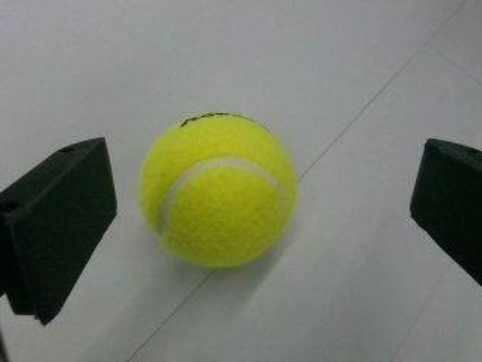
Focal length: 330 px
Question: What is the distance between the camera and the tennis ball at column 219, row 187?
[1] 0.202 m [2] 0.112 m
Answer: 2

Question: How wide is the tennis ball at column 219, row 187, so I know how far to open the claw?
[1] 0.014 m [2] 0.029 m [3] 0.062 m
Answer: 3

